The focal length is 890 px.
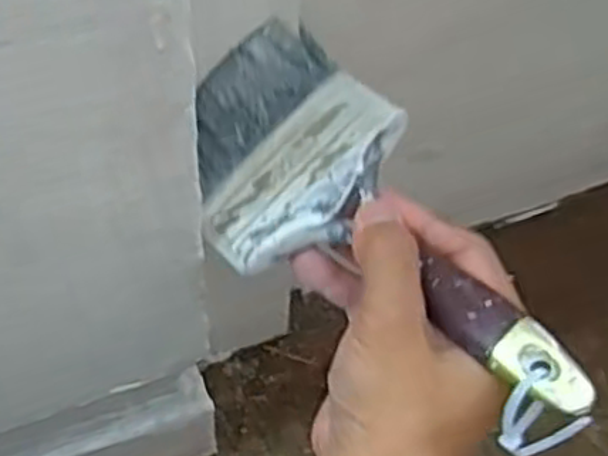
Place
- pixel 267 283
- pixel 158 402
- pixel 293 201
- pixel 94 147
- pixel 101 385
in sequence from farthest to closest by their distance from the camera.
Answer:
pixel 267 283 → pixel 158 402 → pixel 101 385 → pixel 293 201 → pixel 94 147

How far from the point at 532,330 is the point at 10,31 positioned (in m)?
0.206

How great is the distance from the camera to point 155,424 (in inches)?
19.60

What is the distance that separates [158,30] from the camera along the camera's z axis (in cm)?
30.0

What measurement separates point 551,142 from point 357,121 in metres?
0.283

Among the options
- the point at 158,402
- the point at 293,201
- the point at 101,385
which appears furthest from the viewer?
the point at 158,402

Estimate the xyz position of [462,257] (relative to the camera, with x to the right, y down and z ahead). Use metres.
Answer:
(0.061, 0.012, 0.360)

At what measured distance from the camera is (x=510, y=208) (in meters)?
0.676

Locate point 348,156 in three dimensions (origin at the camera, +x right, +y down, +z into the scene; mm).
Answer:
(19, -30, 389)

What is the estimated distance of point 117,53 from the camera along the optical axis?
0.298 meters

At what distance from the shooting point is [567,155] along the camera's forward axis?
66.0 centimetres

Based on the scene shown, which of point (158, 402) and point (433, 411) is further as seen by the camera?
point (158, 402)

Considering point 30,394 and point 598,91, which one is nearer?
point 30,394

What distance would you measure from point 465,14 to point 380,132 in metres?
0.142

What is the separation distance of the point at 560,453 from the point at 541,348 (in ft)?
0.919

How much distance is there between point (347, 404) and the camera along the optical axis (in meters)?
0.334

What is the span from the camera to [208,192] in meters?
0.405

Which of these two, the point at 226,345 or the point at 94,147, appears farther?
the point at 226,345

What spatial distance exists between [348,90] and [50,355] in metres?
0.183

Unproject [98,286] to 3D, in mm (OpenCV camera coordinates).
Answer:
(-90, 25, 383)

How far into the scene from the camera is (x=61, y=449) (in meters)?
0.481

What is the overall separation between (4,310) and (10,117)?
0.105m

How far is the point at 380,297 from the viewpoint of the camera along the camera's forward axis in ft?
1.101
